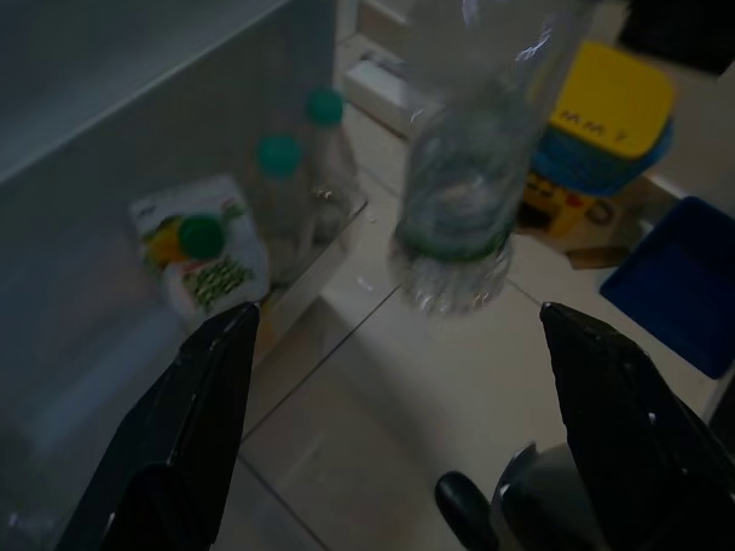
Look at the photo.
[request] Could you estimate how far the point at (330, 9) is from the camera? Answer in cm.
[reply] 33.1
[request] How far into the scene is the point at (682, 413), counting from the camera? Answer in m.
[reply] 0.074
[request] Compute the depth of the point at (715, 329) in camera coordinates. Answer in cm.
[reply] 87.3
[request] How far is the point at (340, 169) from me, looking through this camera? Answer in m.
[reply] 0.420
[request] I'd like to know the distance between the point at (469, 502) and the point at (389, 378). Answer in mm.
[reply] 222
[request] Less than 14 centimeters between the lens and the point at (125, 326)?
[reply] no
